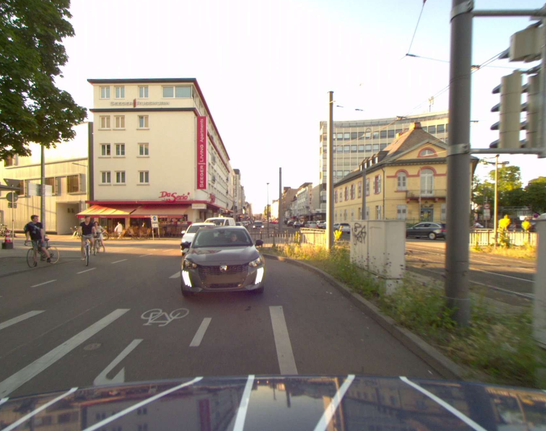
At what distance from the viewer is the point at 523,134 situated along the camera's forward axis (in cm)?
434

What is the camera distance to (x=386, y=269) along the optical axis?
543cm

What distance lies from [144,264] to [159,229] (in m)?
16.7

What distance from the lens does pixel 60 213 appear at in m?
31.4

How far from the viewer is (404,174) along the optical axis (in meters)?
42.7

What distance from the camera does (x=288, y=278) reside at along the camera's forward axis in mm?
8359

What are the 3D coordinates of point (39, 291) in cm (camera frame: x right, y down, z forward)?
(-596, 194, 699)

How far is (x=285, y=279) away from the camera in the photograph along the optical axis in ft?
26.9

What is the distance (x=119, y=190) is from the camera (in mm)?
29210

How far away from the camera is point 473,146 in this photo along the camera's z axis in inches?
158

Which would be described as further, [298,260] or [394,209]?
[394,209]

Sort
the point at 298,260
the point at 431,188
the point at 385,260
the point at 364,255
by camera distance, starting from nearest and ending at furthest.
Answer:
the point at 385,260, the point at 364,255, the point at 298,260, the point at 431,188

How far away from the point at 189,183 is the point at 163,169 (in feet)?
9.69

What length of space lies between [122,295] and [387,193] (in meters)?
37.6

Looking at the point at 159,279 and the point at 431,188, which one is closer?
the point at 159,279

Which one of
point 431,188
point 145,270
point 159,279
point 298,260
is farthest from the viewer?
point 431,188

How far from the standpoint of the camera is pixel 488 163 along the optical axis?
4001mm

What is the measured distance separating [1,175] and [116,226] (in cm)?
1735

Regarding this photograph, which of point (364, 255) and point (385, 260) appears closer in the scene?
point (385, 260)

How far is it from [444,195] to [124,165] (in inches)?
1456

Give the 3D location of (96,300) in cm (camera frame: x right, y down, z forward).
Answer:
(-399, 190, 627)

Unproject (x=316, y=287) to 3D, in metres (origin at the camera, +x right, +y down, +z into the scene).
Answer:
(1.04, 1.76, 7.26)

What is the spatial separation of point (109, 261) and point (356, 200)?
4421cm
